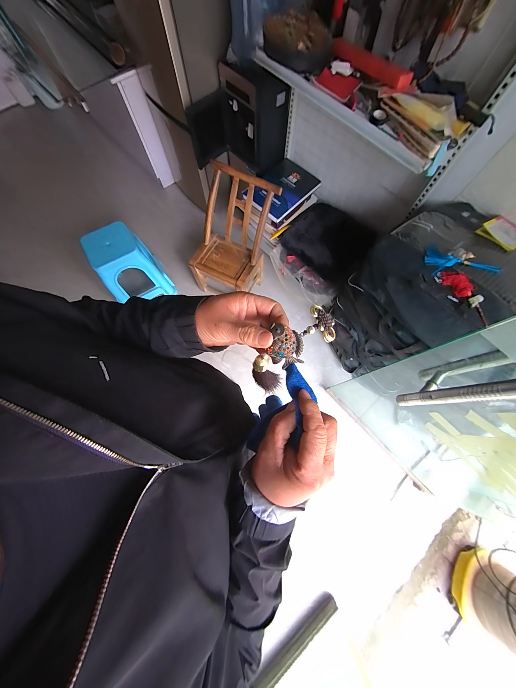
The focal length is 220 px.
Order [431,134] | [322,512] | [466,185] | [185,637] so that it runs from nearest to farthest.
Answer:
[185,637] < [431,134] < [466,185] < [322,512]

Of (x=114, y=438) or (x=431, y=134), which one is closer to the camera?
(x=114, y=438)

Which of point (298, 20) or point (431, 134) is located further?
point (298, 20)

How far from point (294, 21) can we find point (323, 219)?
2.502ft

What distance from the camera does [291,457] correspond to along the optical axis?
0.772 feet

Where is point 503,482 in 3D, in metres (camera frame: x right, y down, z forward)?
(0.768, 0.432, 0.702)

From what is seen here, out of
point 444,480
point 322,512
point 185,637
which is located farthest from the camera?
point 322,512

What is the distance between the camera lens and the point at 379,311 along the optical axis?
107.1 centimetres

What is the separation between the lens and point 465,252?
0.849m

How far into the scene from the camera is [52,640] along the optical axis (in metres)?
0.113

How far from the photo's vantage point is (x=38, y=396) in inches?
6.13

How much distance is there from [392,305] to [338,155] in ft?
3.405

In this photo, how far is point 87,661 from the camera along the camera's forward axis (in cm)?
12.6

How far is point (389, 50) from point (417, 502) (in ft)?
7.125

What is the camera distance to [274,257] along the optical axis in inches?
64.04

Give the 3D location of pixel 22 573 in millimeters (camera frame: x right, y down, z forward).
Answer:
(-130, 126, 124)

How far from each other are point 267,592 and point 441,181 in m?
1.491

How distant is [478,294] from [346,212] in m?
1.078

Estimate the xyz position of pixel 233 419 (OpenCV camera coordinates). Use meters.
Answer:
(-0.039, 0.117, 0.350)

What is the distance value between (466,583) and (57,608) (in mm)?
2059

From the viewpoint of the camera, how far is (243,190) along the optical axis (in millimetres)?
1461

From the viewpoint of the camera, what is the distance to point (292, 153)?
4.981 ft
